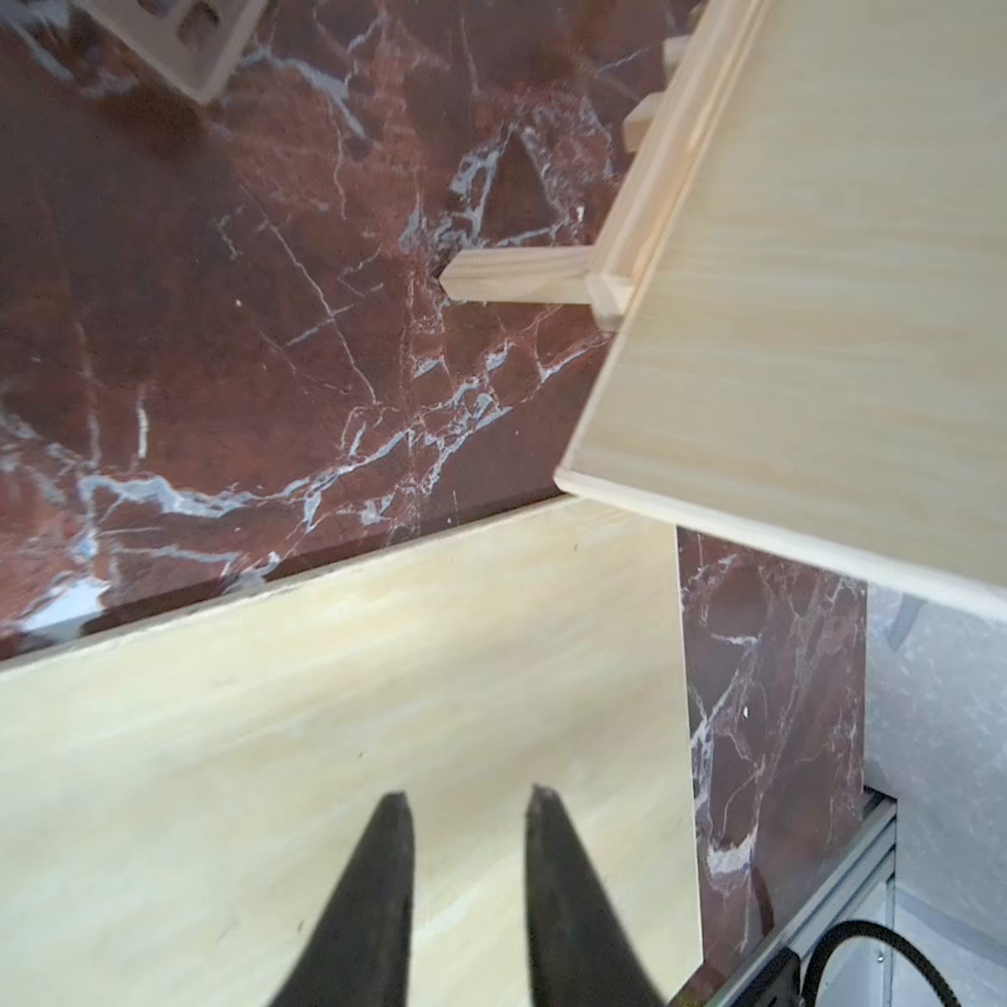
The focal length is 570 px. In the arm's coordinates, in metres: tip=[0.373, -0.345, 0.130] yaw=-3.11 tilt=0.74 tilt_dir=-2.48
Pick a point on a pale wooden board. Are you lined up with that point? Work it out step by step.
Pale wooden board: at (75, 826)
Spot straight below the gripper: (264, 648)
Offset right in the image: about -0.052 m
Offset up in the image: about -0.039 m
Image right, in the arm's axes = (cos(yaw), sin(yaw)) = (cos(-3.11), sin(-3.11)) = (-1.000, -0.032)
Image up, in the arm's axes = (-sin(yaw), cos(yaw)) = (0.032, -1.000)
Move = offset right * image right + offset up * image up = -0.052 * (-1.000, -0.032) + (-0.039) * (0.032, -1.000) = (0.051, 0.041) m
New position = tip + move = (0.373, -0.345) + (0.051, 0.041) = (0.424, -0.304) m
Distance to move = sqrt(0.051^2 + 0.041^2) = 0.065 m
Lined up (within 0.02 m)? 0.065 >= 0.02, so no
